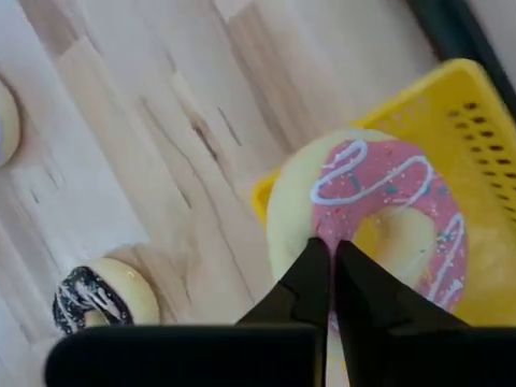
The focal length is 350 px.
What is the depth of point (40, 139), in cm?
27.5
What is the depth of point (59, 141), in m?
0.270
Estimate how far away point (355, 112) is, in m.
0.207
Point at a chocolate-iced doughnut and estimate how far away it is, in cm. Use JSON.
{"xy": [102, 296], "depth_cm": 24.1}
